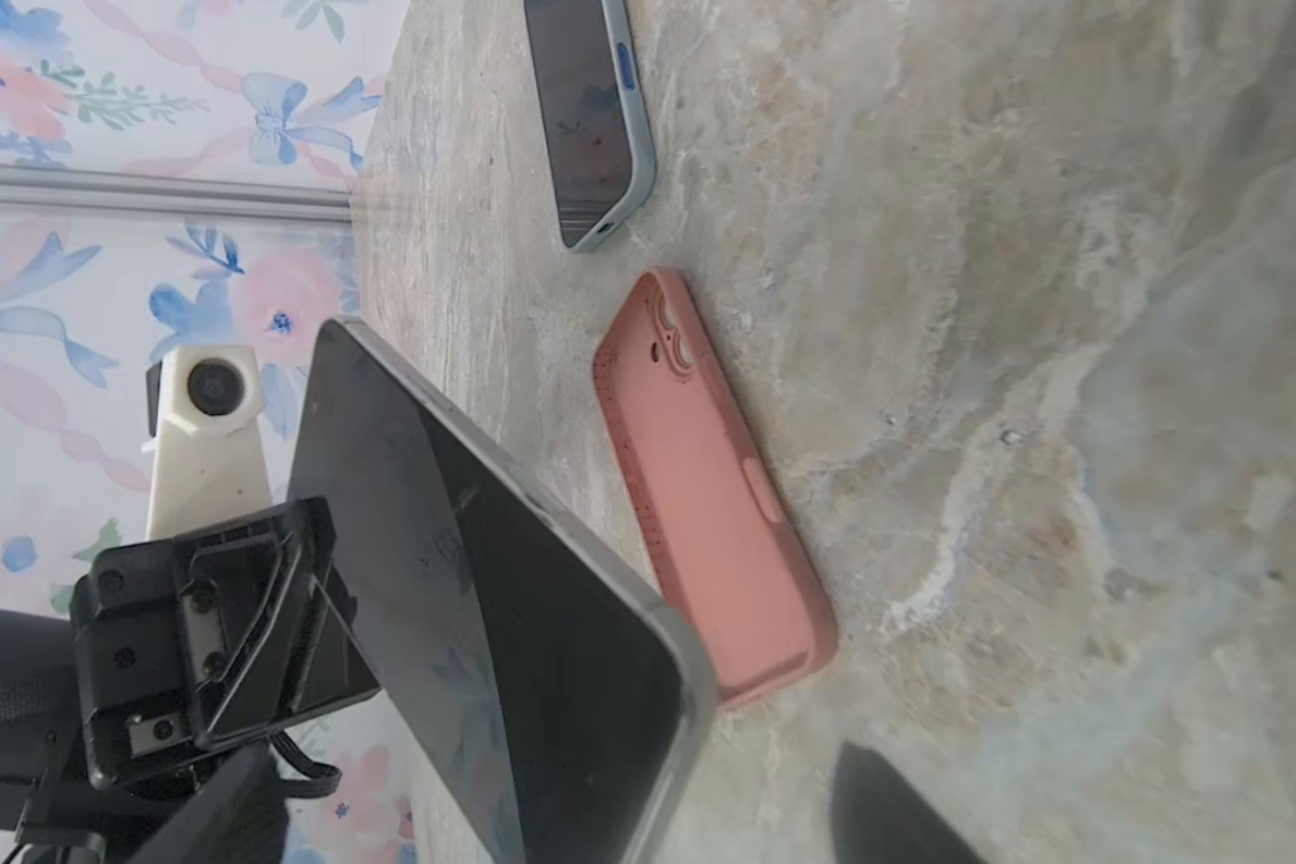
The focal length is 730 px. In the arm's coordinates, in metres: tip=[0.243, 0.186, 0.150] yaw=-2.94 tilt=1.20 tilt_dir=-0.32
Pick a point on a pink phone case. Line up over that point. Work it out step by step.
Pink phone case: at (738, 582)
Where the gripper would land: (1144, 637)
Gap right in the image ≈ -0.126 m
Gap up in the image ≈ -0.018 m, after correcting for the viewing angle (in raw pixels, the point is above the landing spot)
Image right, in the arm's axes = (cos(yaw), sin(yaw)) = (cos(-2.94), sin(-2.94)) = (-0.980, -0.200)
Image up, in the arm's axes = (-sin(yaw), cos(yaw)) = (0.200, -0.980)
Move = gap right * image right + gap up * image up = -0.126 * (-0.980, -0.200) + (-0.018) * (0.200, -0.980) = (0.120, 0.043) m
New position = tip + move = (0.243, 0.186) + (0.120, 0.043) = (0.363, 0.229) m
Length of the move = sqrt(0.120^2 + 0.043^2) = 0.127 m
Lined up before the move (within 0.02 m)? 0.127 >= 0.02, so no
